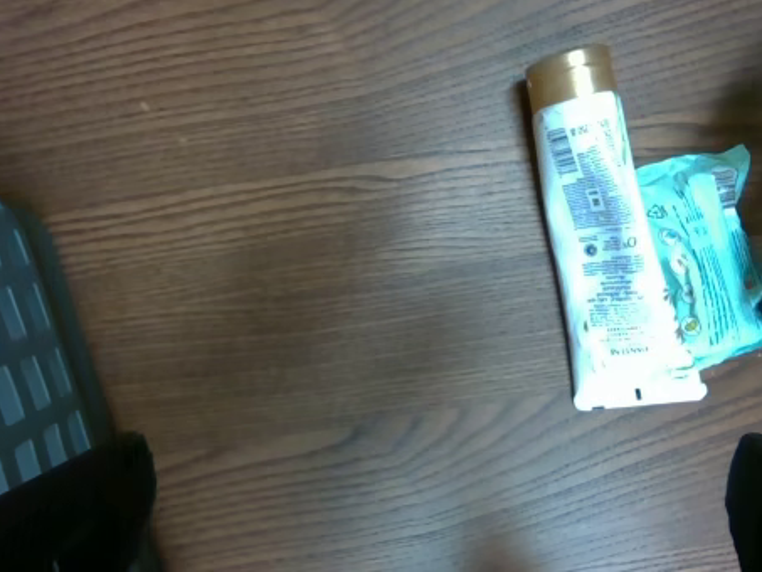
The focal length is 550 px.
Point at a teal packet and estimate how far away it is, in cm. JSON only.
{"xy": [692, 184], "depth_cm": 31.8}
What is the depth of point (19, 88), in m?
0.328
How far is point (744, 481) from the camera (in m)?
0.083
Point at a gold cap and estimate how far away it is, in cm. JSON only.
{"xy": [572, 74], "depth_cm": 29.3}
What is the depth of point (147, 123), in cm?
33.1
